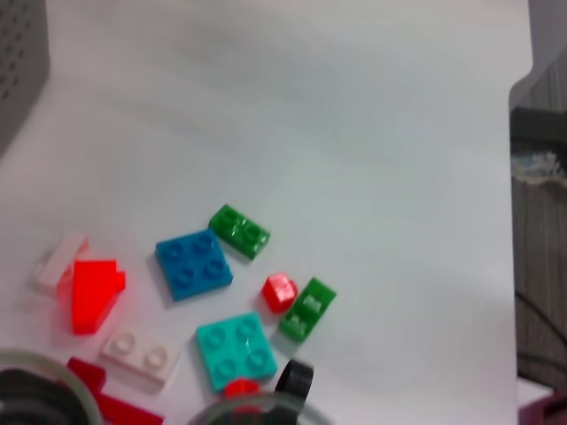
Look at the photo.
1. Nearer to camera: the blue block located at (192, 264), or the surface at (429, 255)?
the blue block located at (192, 264)
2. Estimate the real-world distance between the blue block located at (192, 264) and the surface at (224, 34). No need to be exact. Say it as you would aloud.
eight inches
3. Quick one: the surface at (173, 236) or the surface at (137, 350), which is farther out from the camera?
the surface at (173, 236)
